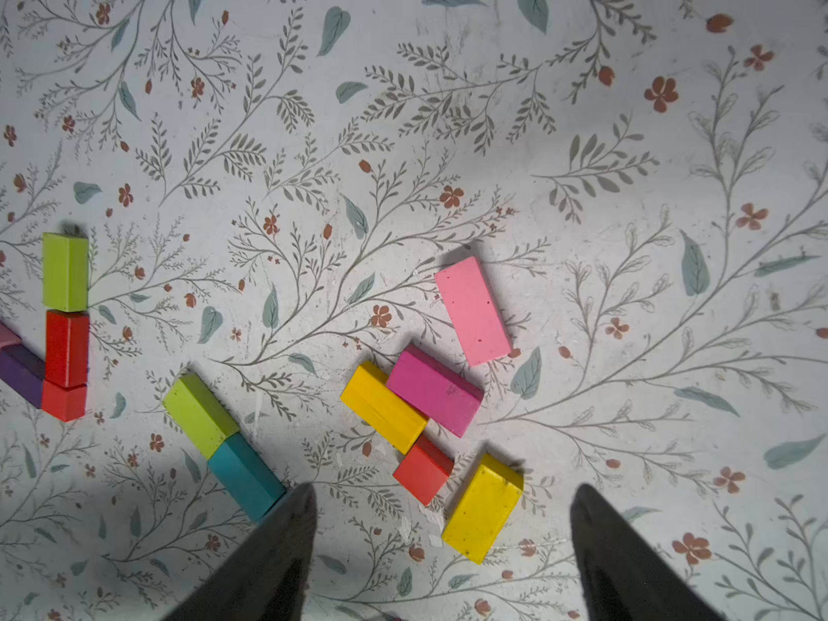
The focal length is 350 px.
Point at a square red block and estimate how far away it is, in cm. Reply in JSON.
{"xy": [423, 473], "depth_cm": 23.4}
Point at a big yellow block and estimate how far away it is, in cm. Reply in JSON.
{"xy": [491, 494], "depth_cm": 22.4}
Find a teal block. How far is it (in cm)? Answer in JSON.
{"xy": [247, 477], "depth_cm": 26.9}
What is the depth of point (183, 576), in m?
0.316
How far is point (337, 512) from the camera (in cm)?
27.1
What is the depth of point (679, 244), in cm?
19.9
